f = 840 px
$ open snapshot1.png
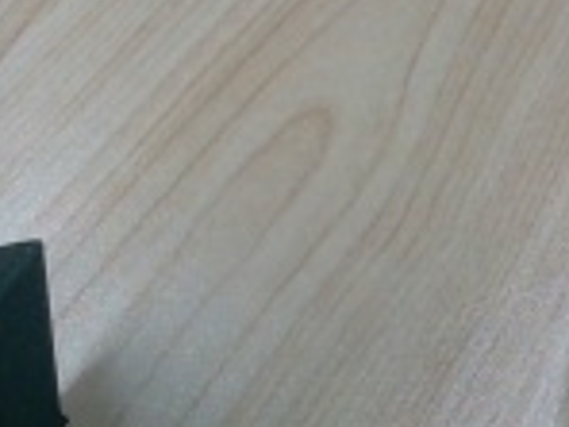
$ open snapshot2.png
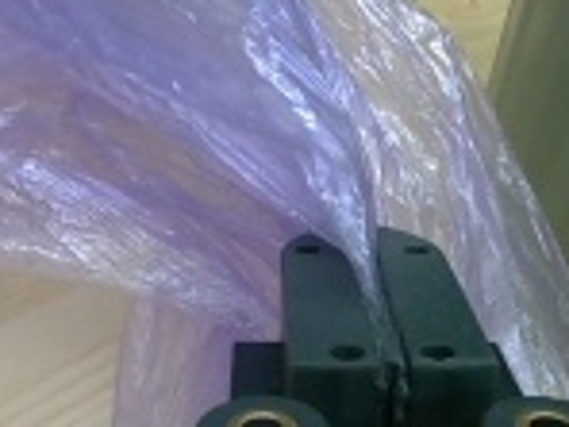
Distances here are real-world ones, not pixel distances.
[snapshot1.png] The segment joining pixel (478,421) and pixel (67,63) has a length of 8.1 centimeters.
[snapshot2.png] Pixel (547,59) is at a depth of 18.9 centimeters.
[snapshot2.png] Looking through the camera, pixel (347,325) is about 9.2 centimeters away.
